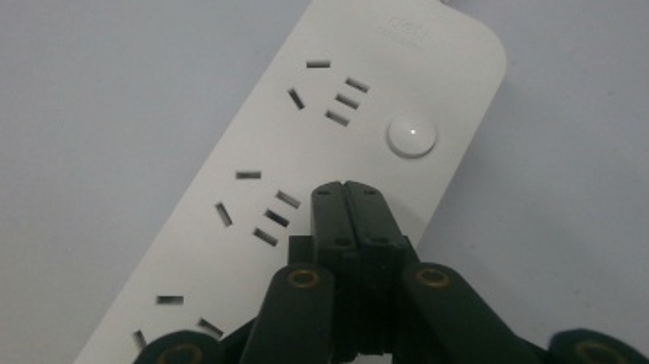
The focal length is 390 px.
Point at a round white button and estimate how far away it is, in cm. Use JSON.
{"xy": [410, 136], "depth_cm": 11.4}
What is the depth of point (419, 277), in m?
0.068
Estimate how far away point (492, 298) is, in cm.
13.3
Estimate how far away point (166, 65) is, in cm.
16.2
